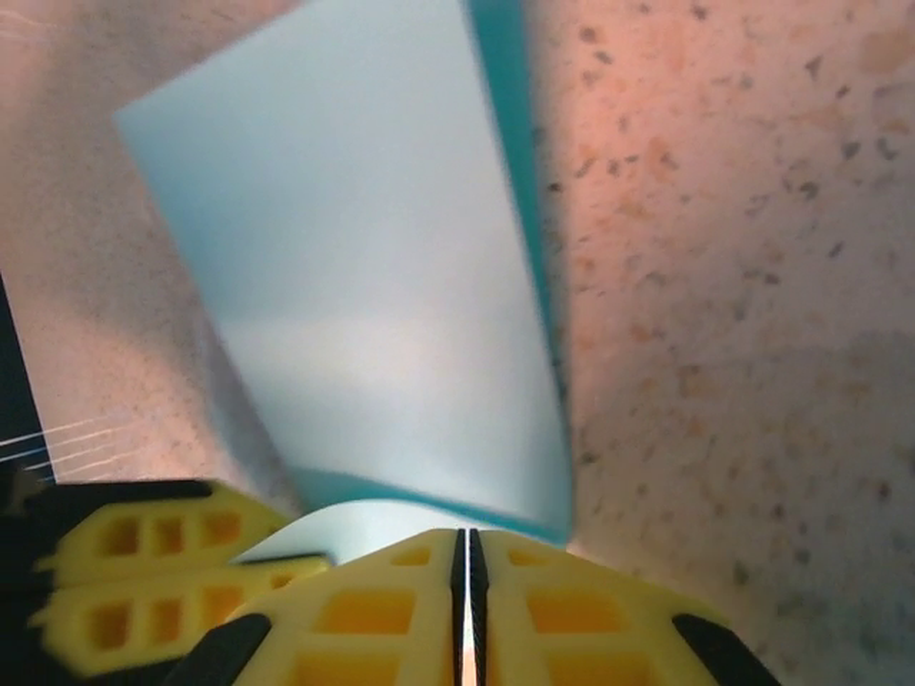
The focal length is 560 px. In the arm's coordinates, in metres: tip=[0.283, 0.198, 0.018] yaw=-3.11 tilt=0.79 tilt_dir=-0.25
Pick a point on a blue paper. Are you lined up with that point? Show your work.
Blue paper: at (433, 408)
Spot straight below the gripper: (521, 521)
Gap right in the picture ≈ -0.021 m
Gap up in the picture ≈ 0.018 m
Picture right, in the arm's axes = (cos(yaw), sin(yaw)) = (cos(-3.11), sin(-3.11)) = (-1.000, -0.032)
Picture up, in the arm's axes = (-sin(yaw), cos(yaw)) = (0.032, -1.000)
Move = gap right · picture right + gap up · picture up = -0.021 · (-1.000, -0.032) + 0.018 · (0.032, -1.000) = (0.022, -0.017) m
Target = tip + move = (0.283, 0.198) + (0.022, -0.017) = (0.305, 0.181) m
Distance to move = √(0.022² + (-0.017)²) = 0.028 m
Lined up (within 0.02 m)? 0.028 ≥ 0.02, so no
